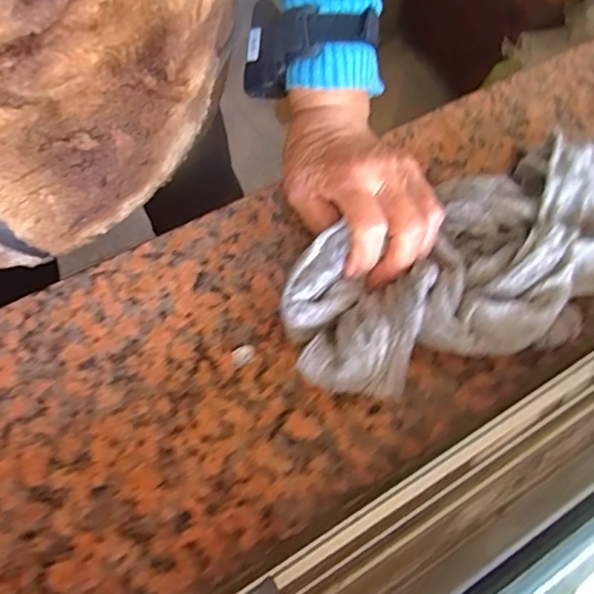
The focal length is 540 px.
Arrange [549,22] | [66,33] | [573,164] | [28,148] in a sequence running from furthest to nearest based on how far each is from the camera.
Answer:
[549,22] > [573,164] > [28,148] > [66,33]

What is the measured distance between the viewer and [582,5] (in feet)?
3.293

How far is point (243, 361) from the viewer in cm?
34.7

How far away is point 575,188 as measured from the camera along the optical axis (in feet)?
1.119

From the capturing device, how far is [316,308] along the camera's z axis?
0.326 meters

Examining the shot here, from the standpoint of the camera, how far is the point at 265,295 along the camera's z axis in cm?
36.4

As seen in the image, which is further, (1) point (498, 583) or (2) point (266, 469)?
(2) point (266, 469)

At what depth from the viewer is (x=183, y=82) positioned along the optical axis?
241mm

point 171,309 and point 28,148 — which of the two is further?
point 171,309

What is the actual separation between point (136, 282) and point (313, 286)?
0.404 ft

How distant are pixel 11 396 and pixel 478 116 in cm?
39.2

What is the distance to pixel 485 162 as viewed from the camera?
409 millimetres

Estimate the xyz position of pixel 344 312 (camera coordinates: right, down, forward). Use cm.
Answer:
(2.9, 0.9, 33.6)

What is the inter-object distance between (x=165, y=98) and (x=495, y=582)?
248 mm

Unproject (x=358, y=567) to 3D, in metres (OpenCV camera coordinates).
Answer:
(0.032, 0.138, 0.297)

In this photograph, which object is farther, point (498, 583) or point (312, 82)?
point (312, 82)

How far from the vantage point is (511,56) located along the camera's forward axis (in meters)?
1.098

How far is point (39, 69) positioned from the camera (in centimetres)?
19.8

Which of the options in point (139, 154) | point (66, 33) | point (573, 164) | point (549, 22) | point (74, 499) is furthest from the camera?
point (549, 22)

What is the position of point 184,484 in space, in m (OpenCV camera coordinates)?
(-0.064, 0.104, 0.320)

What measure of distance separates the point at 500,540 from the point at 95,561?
0.214 m

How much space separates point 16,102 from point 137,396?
0.628 feet

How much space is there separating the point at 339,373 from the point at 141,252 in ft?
0.534
